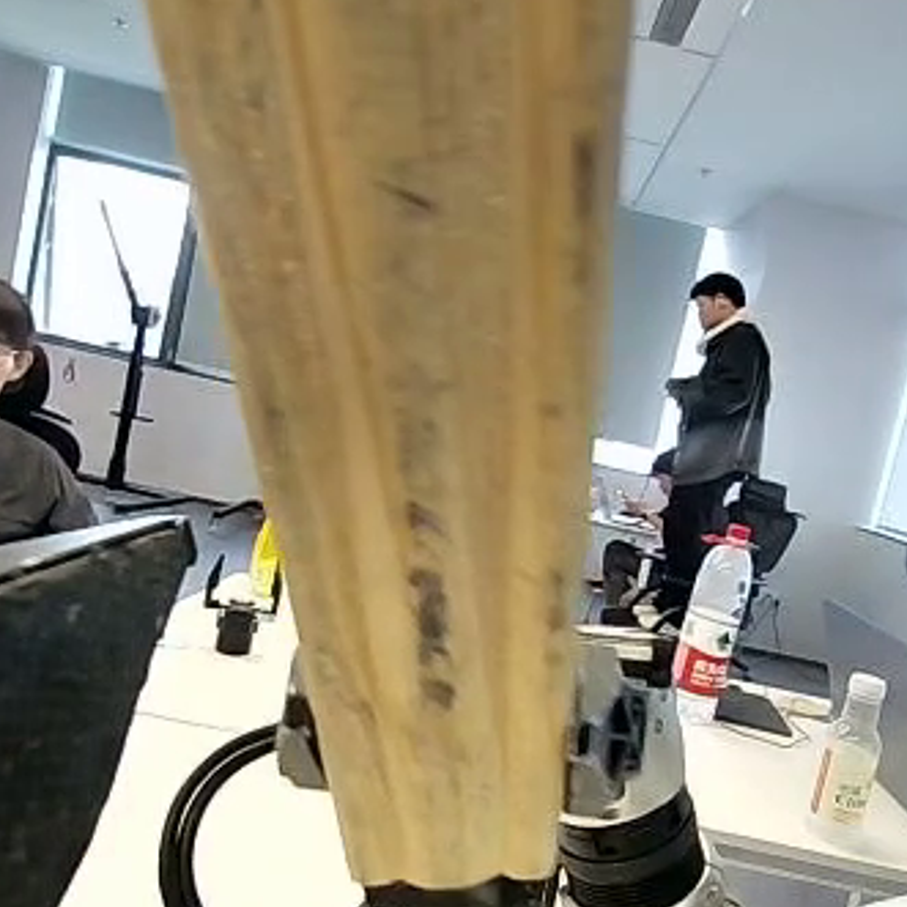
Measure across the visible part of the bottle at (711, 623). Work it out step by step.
Actual size: about 24.7 cm
Opposite edges: (693, 691), (738, 527)
Size in the image = sqrt((738 - 693)^2 + (691 - 527)^2) = 170 px
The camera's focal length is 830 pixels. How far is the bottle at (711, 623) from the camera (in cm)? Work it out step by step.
Depth = focal length * actual size / size in the image = 830 * 24.7 / 170 = 120.6 cm
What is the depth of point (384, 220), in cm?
9.3
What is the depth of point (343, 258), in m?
0.096
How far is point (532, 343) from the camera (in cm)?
10.6
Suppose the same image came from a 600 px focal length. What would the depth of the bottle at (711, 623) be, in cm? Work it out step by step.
Depth = focal length * actual size / size in the image = 600 * 24.7 / 170 = 87.2 cm
